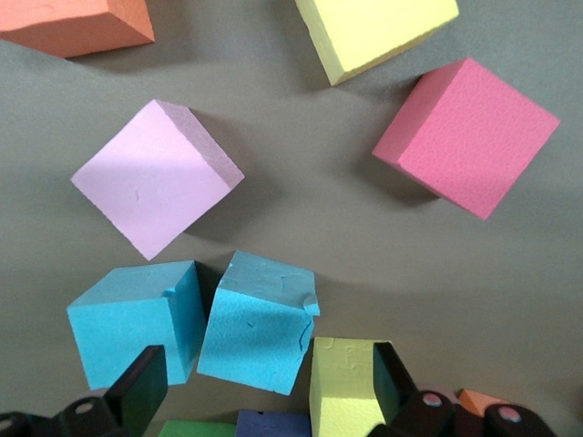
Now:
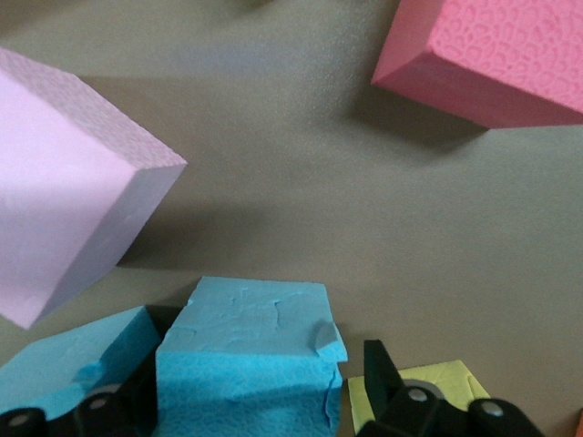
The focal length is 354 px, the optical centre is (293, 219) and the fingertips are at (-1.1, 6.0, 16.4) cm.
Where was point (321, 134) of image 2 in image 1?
[332, 176]
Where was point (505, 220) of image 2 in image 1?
[438, 257]
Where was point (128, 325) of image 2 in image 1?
[187, 271]
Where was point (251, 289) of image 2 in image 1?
[268, 265]
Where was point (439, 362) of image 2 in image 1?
[376, 339]
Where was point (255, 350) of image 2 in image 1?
[269, 299]
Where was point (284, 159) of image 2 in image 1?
[305, 187]
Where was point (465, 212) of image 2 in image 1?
[413, 246]
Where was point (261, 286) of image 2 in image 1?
[274, 264]
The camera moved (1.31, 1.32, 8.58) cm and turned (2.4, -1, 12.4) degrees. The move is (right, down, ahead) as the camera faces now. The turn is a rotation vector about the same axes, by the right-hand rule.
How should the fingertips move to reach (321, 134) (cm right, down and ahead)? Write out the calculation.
In image 1: (332, 176)
Lens distortion: small
Corrected for the turn = (332, 176) rotated by (-2.4, 1, -12.4) degrees = (329, 183)
Shift in y = 183 - 134 = 49 px
Pixels from centre = 183 - 219 = -36 px
Depth = (focal length * move down - pixels from centre * move ahead) / shift = (354 * 1.32 - (-36) * 8.58) / 49 = (467.28 - (-308.88)) / 49 = 776.16 / 49 = 15.8 cm
Right of the camera = (x - centre x) * depth / focal length = (321 - 293) * 15.8 / 354 = 1.2 cm
Down from the camera = (y - centre y) * depth / focal length = (134 - 219) * 15.8 / 354 = -3.8 cm
From the fingertips = (right, down, depth) - fingertips = (1.2, -3.8, 15.8) - (-1.1, 6.0, 16.4) = (2.3, -9.8, -0.6) cm
Is that point where the fingertips would close? no
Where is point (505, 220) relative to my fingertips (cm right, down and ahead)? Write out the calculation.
In image 1: (438, 257)
Lens distortion: small
Corrected for the turn = (438, 257) rotated by (-2.4, 1, -12.4) degrees = (452, 239)
Shift in x = 452 - 505 = -53 px
Pixels from centre = 452 - 293 = 159 px
Depth = (focal length * move right - pixels from centre * move ahead) / shift = (354 * 1.31 - 159 * 8.58) / (-53) = (463.74 - 1364.22) / (-53) = -900.48 / (-53) = 17.0 cm
Right of the camera = (x - centre x) * depth / focal length = (505 - 293) * 17.0 / 354 = 10.2 cm
Down from the camera = (y - centre y) * depth / focal length = (220 - 219) * 17.0 / 354 = 0.0 cm
From the fingertips = (right, down, depth) - fingertips = (10.2, 0.0, 17.0) - (-1.1, 6.0, 16.4) = (11.3, -6.0, 0.6) cm
Is that point where the fingertips would close? no
